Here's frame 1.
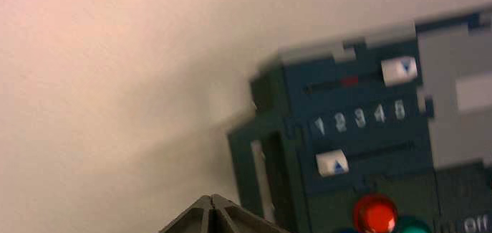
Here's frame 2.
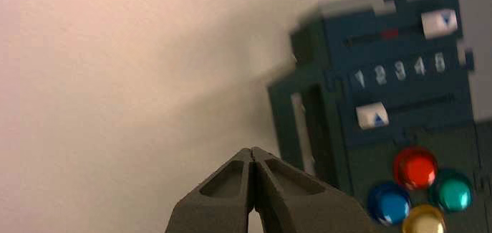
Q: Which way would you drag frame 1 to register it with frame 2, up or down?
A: up
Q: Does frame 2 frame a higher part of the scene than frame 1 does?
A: no
